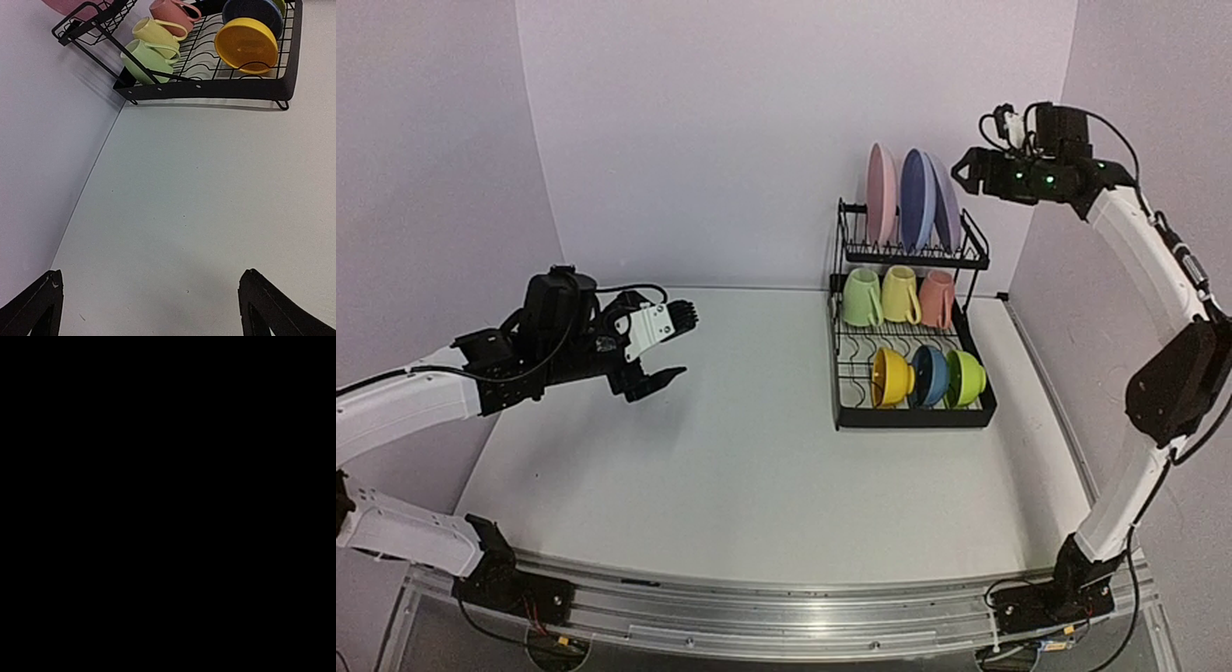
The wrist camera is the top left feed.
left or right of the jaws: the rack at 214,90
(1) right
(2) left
(1)
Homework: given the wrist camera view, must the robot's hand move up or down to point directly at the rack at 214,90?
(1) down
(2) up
(2)
